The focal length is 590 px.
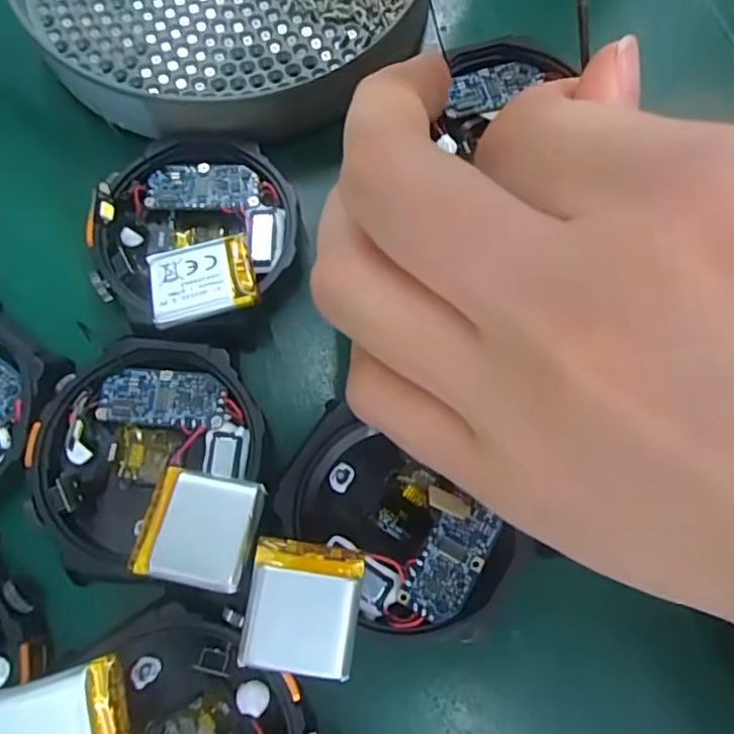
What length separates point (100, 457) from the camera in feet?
0.43

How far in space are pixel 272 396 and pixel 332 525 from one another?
32 millimetres

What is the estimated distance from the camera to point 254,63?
0.16 m

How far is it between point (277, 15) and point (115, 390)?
11.0 cm

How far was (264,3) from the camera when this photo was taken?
0.16 m

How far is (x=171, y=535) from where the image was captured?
11.7 cm

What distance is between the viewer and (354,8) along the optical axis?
160 mm

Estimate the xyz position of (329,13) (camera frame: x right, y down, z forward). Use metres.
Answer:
(-0.010, -0.096, 0.161)

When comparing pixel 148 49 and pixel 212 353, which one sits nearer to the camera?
pixel 212 353

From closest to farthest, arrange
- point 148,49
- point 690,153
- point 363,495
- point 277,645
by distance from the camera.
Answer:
point 690,153 → point 277,645 → point 363,495 → point 148,49

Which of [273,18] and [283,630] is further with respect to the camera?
[273,18]

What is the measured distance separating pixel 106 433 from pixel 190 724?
6.3 cm

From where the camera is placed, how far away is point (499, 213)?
84 millimetres

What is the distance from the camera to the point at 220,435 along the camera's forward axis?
0.13m

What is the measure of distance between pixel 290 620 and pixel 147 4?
0.533 ft

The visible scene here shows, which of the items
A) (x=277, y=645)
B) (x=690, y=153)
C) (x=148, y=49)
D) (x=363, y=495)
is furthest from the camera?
(x=148, y=49)

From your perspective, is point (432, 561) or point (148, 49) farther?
point (148, 49)

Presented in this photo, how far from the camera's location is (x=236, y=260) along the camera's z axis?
0.439ft

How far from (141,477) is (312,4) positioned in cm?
13.2

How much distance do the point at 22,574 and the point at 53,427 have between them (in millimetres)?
32

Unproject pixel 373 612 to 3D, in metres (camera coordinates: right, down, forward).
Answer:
(0.001, 0.050, 0.120)

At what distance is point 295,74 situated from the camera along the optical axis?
157 millimetres

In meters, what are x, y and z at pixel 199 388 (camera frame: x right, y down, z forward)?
(-0.038, 0.005, 0.133)
